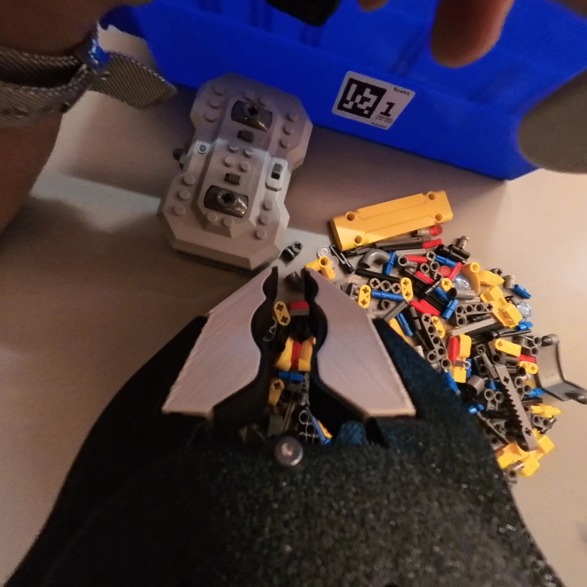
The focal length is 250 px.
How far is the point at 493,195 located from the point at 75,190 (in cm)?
29.1

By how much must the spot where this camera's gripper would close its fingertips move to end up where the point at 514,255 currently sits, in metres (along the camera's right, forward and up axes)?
(0.173, 0.040, 0.015)

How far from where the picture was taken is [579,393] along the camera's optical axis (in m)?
0.167

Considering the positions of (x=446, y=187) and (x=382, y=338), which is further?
(x=446, y=187)

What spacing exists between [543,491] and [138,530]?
0.267 m

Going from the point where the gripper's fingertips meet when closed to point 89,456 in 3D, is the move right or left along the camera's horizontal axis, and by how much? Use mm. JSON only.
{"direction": "left", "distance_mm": 45}

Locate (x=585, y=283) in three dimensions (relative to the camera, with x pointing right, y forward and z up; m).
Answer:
(0.240, 0.202, 0.008)

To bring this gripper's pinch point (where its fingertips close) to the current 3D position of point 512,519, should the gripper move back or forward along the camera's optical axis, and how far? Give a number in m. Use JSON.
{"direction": "back", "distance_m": 0.107}

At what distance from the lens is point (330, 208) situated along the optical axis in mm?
171

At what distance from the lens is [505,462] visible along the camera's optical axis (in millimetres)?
164

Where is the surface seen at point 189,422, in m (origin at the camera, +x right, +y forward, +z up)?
(-0.026, 0.061, -0.032)

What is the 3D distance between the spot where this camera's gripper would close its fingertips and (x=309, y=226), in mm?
36

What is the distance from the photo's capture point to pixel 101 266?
142 mm

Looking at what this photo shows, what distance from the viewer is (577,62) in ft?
0.347

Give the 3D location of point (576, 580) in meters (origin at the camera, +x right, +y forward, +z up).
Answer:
(0.201, 0.174, -0.203)

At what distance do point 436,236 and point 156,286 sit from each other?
0.639ft

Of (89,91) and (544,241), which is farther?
(544,241)

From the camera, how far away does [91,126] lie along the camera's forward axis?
149mm

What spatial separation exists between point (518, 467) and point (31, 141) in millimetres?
308

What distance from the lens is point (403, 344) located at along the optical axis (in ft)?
0.275

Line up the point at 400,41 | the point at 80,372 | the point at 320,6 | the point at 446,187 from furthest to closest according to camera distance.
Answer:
the point at 446,187 → the point at 80,372 → the point at 400,41 → the point at 320,6

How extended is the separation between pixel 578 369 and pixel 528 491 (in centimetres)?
10.0

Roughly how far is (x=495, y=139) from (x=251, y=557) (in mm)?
228

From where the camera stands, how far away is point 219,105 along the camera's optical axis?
0.128 metres

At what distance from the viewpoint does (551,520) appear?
0.176 meters

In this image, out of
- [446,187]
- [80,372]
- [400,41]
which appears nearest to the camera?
[400,41]

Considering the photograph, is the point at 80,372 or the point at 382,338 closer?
the point at 382,338
